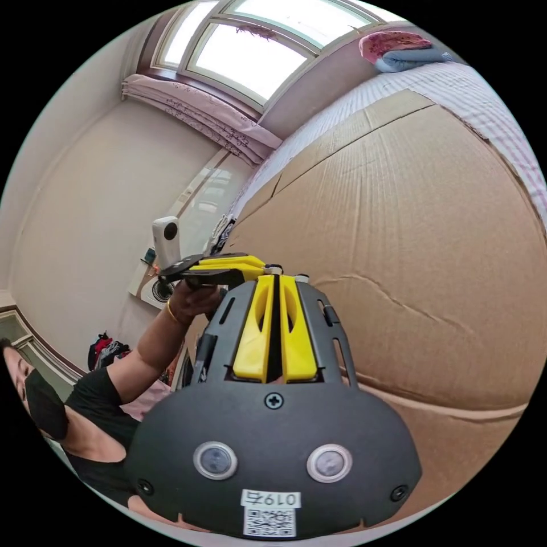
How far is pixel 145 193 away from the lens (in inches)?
65.62

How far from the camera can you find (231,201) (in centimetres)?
219.8

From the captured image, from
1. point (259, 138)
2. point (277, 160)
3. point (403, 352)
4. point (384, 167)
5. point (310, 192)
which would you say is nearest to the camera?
point (403, 352)

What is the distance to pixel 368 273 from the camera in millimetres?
199

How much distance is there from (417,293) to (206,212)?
2.41 metres

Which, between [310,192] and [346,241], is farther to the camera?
[310,192]

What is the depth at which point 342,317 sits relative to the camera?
0.665 ft

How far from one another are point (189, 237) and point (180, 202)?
56.2cm

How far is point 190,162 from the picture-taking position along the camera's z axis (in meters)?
1.96

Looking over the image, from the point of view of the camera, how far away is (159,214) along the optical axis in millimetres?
1786

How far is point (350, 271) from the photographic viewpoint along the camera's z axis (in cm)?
22.5

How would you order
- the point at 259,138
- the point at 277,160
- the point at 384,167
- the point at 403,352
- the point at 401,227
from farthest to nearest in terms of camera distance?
the point at 259,138, the point at 277,160, the point at 384,167, the point at 401,227, the point at 403,352

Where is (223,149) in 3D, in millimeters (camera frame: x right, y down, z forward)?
(-890, -2282, 2155)

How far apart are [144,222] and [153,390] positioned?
2.07 m

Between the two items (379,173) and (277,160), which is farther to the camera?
(277,160)

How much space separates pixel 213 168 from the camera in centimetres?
209.2

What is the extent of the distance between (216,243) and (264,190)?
24.87 inches

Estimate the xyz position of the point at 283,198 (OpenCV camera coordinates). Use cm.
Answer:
(3.9, -34.9, 63.2)

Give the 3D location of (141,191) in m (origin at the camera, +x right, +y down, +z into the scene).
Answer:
(-1.931, -1.298, 1.632)

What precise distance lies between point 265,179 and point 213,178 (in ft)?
4.44

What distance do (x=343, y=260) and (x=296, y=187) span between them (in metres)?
0.47

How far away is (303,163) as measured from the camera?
0.64 metres

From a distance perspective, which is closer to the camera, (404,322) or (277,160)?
(404,322)
